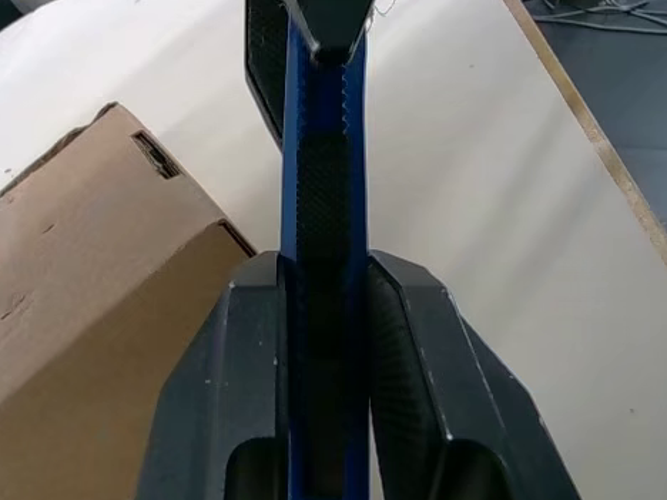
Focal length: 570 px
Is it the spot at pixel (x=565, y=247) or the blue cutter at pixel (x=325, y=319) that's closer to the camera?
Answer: The blue cutter at pixel (x=325, y=319).
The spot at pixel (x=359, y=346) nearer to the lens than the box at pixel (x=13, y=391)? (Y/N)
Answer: Y.
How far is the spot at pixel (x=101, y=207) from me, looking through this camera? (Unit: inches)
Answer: 6 inches.
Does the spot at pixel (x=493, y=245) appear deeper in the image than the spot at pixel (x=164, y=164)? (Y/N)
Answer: Y.
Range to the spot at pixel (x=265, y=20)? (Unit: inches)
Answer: 5 inches.
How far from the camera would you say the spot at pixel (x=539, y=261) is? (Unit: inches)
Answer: 6 inches.
